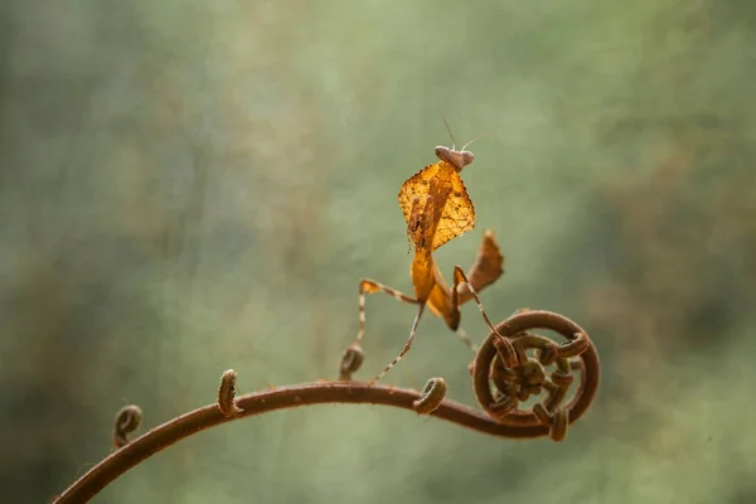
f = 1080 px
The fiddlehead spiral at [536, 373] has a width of 2.1 centimeters.
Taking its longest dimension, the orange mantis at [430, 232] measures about 4.7 centimeters.
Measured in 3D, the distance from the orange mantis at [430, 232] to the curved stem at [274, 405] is 4.4 centimeters.
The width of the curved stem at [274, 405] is 0.3 centimeters.
